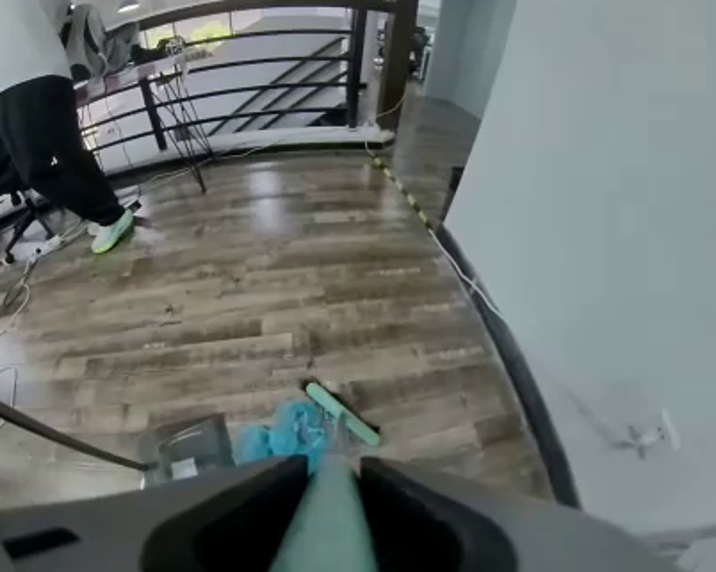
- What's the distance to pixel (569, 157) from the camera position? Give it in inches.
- 22.5 in
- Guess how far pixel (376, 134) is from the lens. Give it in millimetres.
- 1902 mm
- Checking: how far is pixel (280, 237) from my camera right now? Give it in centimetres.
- 117.2 cm
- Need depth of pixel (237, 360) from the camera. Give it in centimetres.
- 77.2 cm
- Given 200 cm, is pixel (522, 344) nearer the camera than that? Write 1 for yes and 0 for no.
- 1
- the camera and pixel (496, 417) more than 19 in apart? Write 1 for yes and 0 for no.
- 1
